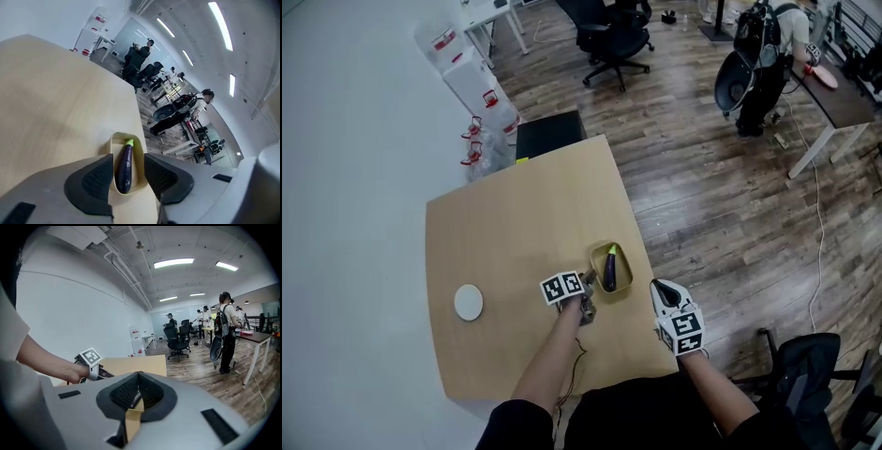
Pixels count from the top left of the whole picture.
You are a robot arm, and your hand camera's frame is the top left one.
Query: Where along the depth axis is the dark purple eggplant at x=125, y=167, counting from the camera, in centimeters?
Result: 19.0 centimeters
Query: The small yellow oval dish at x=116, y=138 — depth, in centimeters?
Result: 25.1 centimeters
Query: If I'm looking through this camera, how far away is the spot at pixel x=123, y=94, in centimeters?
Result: 46.8 centimeters
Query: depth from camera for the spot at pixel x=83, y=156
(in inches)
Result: 6.0 inches
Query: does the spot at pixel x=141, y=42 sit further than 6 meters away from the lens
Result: no
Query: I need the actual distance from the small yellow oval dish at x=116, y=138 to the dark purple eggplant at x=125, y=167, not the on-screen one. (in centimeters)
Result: 9.7 centimeters
